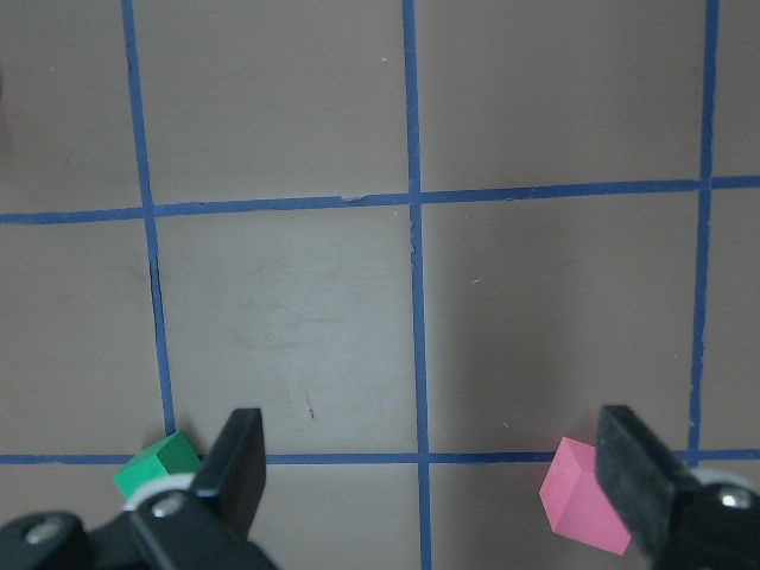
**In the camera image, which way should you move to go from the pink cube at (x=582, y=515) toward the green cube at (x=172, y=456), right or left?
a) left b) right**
a

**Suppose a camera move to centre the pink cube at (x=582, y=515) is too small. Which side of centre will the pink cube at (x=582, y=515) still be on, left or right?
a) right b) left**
a

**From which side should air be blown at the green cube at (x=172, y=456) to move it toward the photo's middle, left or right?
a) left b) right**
a

